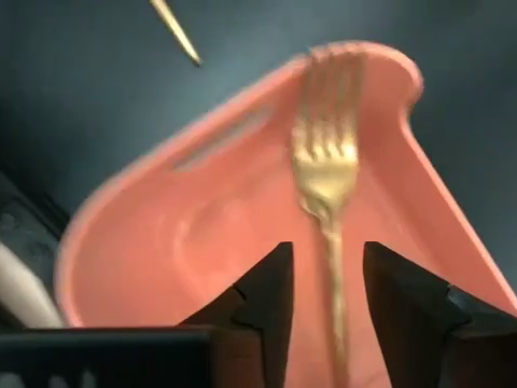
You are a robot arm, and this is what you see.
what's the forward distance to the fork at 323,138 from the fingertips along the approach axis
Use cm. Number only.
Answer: 6.1
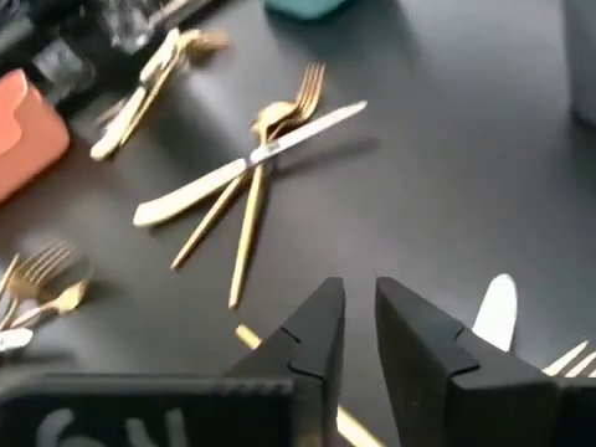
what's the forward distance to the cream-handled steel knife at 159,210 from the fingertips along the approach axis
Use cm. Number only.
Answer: 22.6
